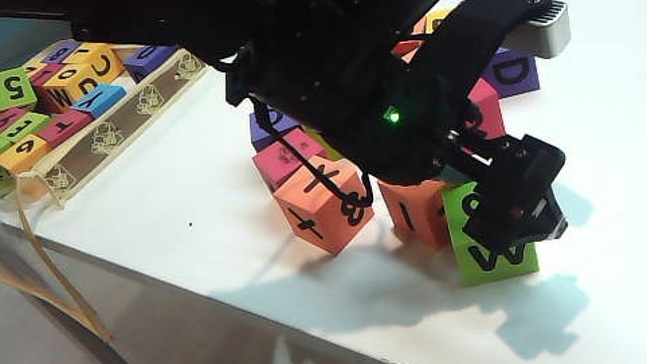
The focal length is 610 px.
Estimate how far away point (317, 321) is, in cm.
44.0
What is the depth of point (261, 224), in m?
0.542
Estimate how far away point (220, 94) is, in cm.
75.9
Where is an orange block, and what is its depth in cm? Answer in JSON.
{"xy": [416, 207], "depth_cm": 42.5}
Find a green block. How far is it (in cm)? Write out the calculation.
Position in the image: (7, 89)
Endpoints: (4, 72), (12, 106)
Size in pixels = √((12 - 4)² + (106 - 72)²) = 35 px
Physical size ≈ 4.9 cm
Depth = focal length × physical size / size in pixels = 610 × 4.9 / 35 = 85.4 cm
